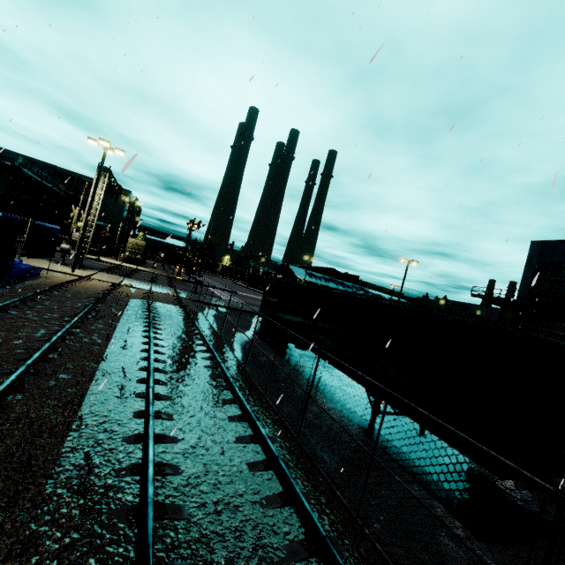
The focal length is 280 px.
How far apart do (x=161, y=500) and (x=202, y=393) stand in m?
3.46

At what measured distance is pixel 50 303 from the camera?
37.6ft

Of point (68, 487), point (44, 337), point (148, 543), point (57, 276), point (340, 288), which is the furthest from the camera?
point (340, 288)

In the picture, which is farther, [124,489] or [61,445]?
[61,445]

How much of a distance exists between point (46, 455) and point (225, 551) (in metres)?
2.92

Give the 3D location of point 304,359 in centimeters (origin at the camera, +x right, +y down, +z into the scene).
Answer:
(117, 418, 1530)

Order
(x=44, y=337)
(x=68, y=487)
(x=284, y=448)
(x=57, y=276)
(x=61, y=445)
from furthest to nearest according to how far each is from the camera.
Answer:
1. (x=57, y=276)
2. (x=44, y=337)
3. (x=284, y=448)
4. (x=61, y=445)
5. (x=68, y=487)

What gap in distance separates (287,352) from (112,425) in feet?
37.6

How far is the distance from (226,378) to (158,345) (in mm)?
3060

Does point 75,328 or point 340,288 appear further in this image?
point 340,288

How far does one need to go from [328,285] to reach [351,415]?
5509 centimetres

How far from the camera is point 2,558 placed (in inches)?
108

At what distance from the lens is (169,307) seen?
56.9 ft

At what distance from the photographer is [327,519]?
13.6ft

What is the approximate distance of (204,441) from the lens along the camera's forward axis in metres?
5.20

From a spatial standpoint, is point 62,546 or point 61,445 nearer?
point 62,546

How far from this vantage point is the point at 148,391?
6.29 meters

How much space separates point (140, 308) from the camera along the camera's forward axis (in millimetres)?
15023

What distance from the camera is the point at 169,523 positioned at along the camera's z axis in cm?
346

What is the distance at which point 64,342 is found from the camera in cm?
786

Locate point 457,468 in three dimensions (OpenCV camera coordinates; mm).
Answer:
(4807, 5098, 7750)

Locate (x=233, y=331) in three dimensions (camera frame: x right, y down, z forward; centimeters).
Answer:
(-299, 299, 1727)

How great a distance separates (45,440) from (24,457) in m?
0.43
